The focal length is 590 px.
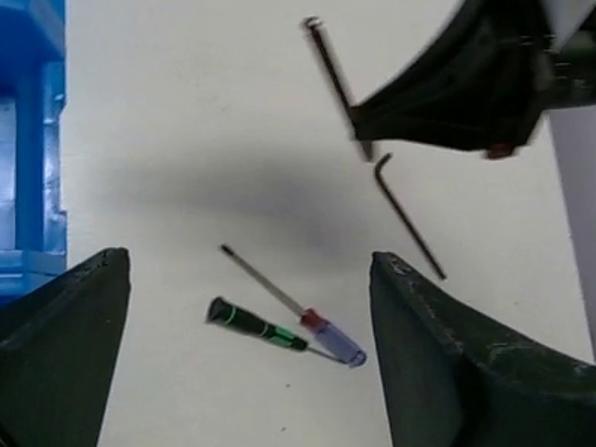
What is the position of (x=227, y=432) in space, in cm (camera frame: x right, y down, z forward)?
(-5.6, 16.3, 46.4)

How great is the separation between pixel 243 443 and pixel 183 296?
127 millimetres

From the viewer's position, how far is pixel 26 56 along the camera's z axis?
356mm

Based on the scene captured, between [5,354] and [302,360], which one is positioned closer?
[5,354]

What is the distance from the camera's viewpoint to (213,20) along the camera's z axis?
51.3cm

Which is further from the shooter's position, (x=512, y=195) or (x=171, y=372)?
(x=512, y=195)

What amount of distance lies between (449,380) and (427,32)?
0.668m

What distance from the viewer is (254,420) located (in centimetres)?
47.9

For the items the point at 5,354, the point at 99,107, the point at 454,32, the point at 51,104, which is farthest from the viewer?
the point at 99,107

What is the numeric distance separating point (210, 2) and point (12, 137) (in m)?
0.218

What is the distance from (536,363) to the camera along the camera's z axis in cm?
8.0

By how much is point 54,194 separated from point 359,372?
0.323 meters

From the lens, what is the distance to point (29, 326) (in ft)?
0.304

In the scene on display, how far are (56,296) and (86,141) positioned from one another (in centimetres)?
34.9

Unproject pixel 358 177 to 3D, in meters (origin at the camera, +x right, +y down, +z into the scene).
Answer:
(0.059, -0.046, 0.589)

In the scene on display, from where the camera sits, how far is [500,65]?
29.8 centimetres

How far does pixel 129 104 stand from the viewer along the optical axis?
0.454m

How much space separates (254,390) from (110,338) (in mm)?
366

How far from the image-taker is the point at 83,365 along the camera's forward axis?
0.115m

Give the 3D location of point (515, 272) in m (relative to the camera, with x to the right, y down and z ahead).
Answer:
(0.260, 0.058, 0.721)

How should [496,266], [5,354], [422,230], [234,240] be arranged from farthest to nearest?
[496,266] > [422,230] > [234,240] > [5,354]

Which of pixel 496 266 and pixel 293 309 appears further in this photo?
pixel 496 266

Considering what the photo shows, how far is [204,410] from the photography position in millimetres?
455
